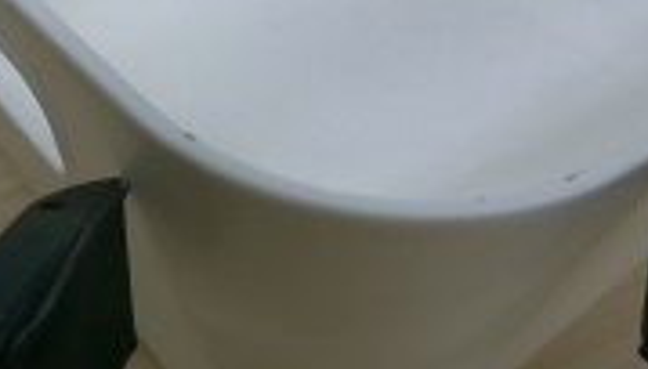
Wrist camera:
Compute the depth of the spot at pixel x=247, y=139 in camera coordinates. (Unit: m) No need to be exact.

Somewhere near 0.21 meters.

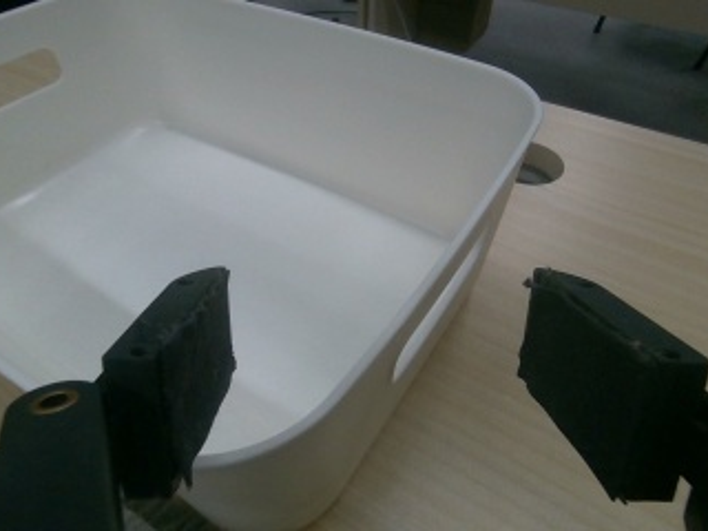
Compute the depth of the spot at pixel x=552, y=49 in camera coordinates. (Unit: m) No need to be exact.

Somewhere near 1.91 meters.

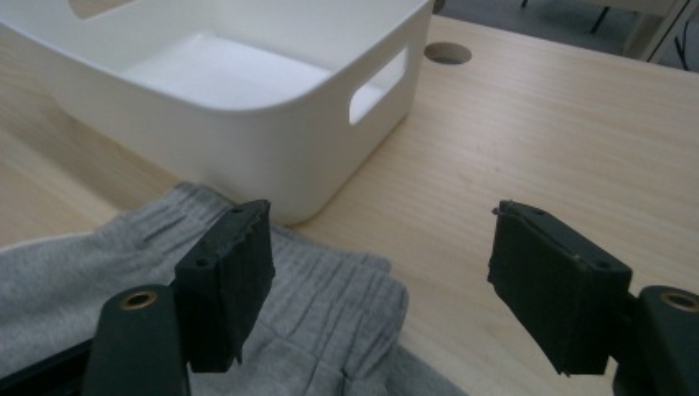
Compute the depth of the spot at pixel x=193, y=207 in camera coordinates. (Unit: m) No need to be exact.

Somewhere near 0.18 meters.

